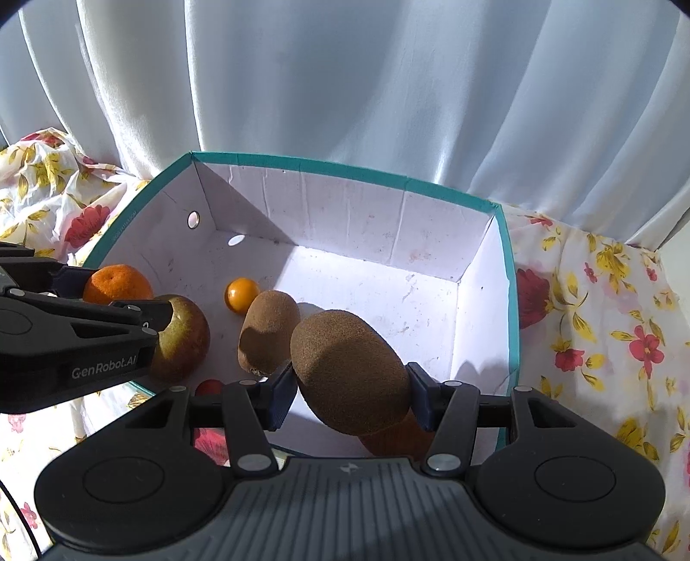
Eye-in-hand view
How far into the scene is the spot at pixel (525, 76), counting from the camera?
23.4 centimeters
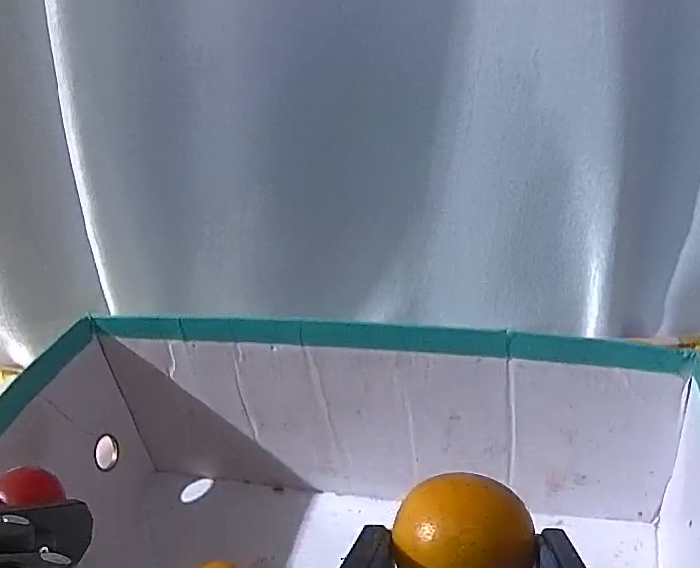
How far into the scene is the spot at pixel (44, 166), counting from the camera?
41.5 centimeters
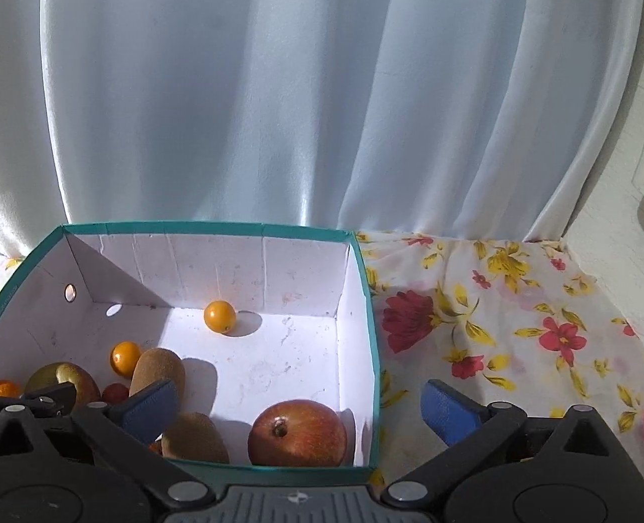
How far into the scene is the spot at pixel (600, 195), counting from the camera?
45.5 centimeters
